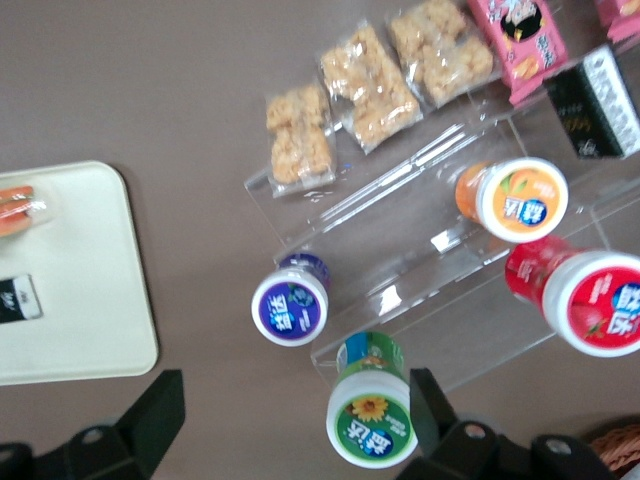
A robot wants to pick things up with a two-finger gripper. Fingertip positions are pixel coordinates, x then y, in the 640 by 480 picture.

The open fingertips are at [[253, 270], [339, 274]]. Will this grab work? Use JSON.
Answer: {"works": true}

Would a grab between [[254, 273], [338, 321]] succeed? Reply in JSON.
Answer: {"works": true}

